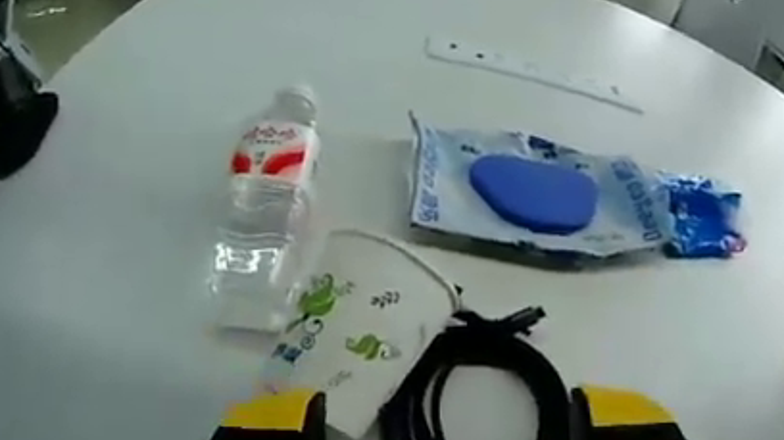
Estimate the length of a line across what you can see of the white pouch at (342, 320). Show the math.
Real size ~ 5.6 cm
Endpoints: (302, 297), (414, 361)
Apparent size = sqrt((414 - 302)**2 + (361 - 297)**2) = 129 px
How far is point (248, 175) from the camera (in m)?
0.20
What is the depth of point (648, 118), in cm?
48.9
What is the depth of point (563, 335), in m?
0.25
